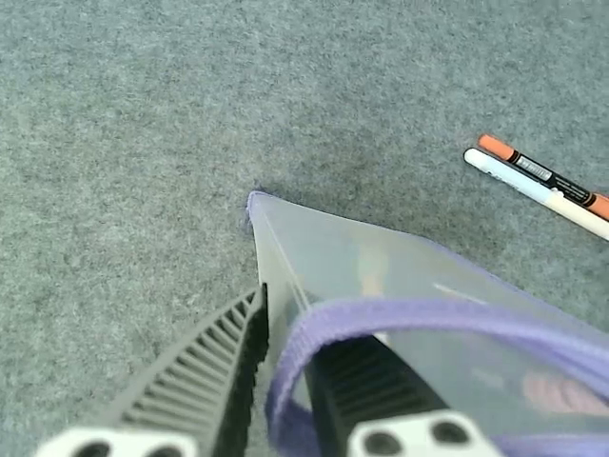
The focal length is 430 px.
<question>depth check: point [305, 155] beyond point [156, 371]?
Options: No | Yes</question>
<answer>Yes</answer>
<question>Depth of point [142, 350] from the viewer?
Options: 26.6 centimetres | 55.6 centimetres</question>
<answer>26.6 centimetres</answer>
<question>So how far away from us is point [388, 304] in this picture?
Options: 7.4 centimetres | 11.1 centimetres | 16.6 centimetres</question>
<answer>11.1 centimetres</answer>
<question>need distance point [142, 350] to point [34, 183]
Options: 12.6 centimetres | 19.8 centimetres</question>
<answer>12.6 centimetres</answer>
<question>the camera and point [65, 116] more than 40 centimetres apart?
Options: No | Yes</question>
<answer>No</answer>
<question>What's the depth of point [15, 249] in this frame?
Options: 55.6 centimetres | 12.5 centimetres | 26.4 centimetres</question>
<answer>26.4 centimetres</answer>
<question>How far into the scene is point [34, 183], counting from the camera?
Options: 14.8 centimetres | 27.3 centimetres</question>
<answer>27.3 centimetres</answer>
